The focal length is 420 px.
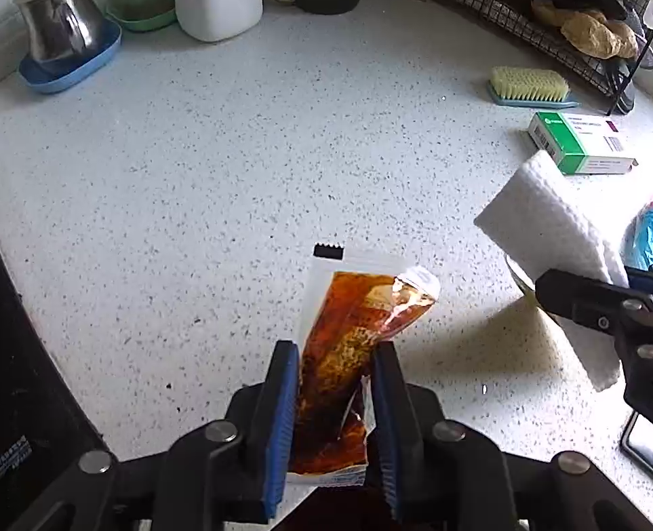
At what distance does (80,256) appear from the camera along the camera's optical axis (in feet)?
0.88

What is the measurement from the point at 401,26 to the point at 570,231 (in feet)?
1.28

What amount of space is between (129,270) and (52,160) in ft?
0.50

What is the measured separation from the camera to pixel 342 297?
4.75 inches

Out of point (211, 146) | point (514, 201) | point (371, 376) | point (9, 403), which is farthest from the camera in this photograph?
point (211, 146)

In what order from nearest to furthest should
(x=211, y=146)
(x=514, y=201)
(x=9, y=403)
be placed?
(x=514, y=201), (x=9, y=403), (x=211, y=146)

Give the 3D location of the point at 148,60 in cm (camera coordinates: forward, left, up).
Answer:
(37.4, 19.2, 21.6)

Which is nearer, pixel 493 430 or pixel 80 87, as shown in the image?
pixel 493 430

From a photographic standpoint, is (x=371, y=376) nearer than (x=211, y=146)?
Yes

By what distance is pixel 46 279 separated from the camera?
10.12 inches

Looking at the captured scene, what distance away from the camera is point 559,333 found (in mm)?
260

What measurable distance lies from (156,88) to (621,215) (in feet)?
1.51

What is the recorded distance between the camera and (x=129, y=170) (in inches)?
12.00

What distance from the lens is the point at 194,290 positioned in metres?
0.26

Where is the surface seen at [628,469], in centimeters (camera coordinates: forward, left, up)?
(21.2, -21.5, -15.1)

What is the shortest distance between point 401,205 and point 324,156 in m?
0.07

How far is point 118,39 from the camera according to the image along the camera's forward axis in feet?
1.17

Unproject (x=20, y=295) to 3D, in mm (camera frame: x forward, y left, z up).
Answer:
(248, 229, -26)

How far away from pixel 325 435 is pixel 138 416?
0.16m

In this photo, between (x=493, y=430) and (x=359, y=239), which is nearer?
(x=493, y=430)

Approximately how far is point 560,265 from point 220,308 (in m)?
0.20

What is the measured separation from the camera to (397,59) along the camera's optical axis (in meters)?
0.39

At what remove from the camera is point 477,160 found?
12.94 inches
